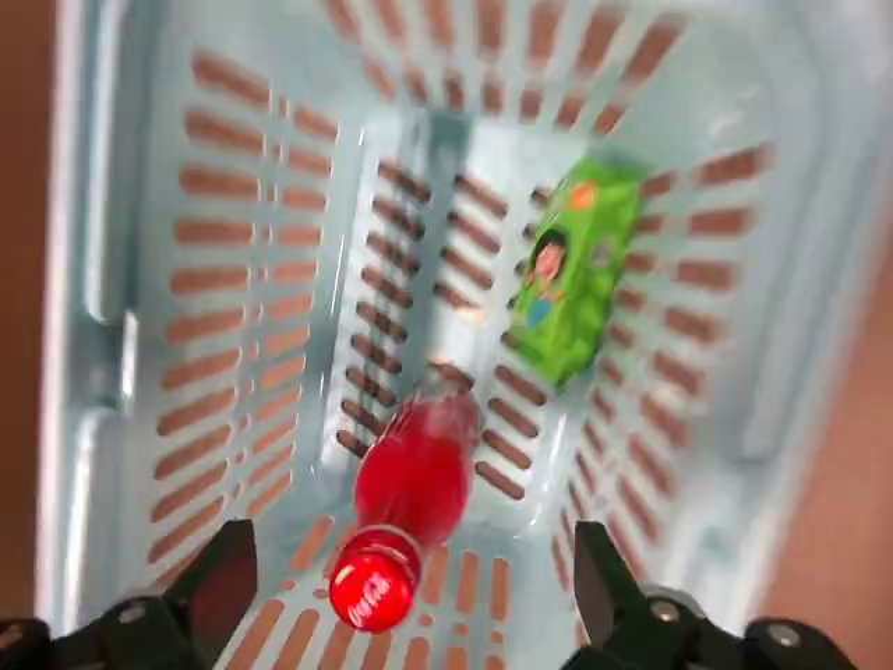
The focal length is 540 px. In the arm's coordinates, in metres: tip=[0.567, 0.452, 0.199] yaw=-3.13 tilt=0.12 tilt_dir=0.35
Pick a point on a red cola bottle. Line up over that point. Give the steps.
Red cola bottle: pixel (412, 480)
Going straight down, the gripper lands at: (449, 440)
Offset right in the picture ≈ -0.011 m
Offset up in the picture ≈ -0.006 m
Picture right, in the arm's axes = (cos(yaw), sin(yaw)) = (cos(-3.13), sin(-3.13)) = (-1.000, -0.012)
Picture up, in the arm's axes = (-sin(yaw), cos(yaw)) = (0.012, -1.000)
Move = offset right × picture right + offset up × picture up = -0.011 × (-1.000, -0.012) + (-0.006) × (0.012, -1.000) = (0.011, 0.006) m
Target = tip + move = (0.567, 0.452) + (0.011, 0.006) = (0.578, 0.458) m
Distance to move = √(0.011² + 0.006²) = 0.013 m
Lined up to begin with (within 0.02 m)? 0.013 < 0.02, so yes
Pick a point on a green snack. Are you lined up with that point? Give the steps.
Green snack: pixel (572, 272)
Going straight down, the gripper lands at: (449, 440)
Offset right in the picture ≈ 0.056 m
Offset up in the picture ≈ 0.067 m
Picture right, in the arm's axes = (cos(yaw), sin(yaw)) = (cos(-3.13), sin(-3.13)) = (-1.000, -0.012)
Picture up, in the arm's axes = (-sin(yaw), cos(yaw)) = (0.012, -1.000)
Move = offset right × picture right + offset up × picture up = 0.056 × (-1.000, -0.012) + 0.067 × (0.012, -1.000) = (-0.055, -0.068) m
Target = tip + move = (0.567, 0.452) + (-0.055, -0.068) = (0.512, 0.384) m
Distance to move = √((-0.055)² + (-0.068)²) = 0.087 m
Lined up (within 0.02 m)? 0.087 ≥ 0.02, so no
